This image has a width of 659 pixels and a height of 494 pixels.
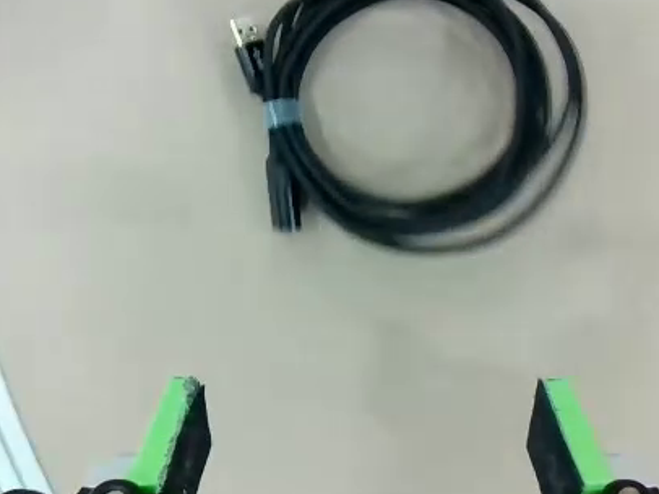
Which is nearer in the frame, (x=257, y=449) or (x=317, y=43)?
(x=317, y=43)

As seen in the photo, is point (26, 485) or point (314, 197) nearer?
point (314, 197)

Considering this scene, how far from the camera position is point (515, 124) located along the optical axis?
246 mm

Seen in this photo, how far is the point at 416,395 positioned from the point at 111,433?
155mm

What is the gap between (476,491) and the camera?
27.4 cm

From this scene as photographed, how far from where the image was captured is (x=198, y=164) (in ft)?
0.86

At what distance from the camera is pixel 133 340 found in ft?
0.89

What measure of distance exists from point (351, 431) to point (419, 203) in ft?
0.37

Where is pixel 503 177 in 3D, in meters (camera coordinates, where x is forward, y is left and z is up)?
(0.249, -0.076, 0.030)

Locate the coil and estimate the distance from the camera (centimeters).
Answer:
(413, 93), 25.7 centimeters

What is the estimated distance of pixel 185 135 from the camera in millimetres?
262

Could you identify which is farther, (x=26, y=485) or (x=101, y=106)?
(x=26, y=485)

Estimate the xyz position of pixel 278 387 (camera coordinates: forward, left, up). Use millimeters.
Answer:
(272, 24, -66)

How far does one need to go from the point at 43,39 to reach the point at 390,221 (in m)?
0.19

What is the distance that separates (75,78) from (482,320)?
0.23m

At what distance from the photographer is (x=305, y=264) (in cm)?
26.7

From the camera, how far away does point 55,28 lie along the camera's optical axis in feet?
0.85

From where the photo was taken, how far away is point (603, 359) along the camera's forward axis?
26.7 centimetres
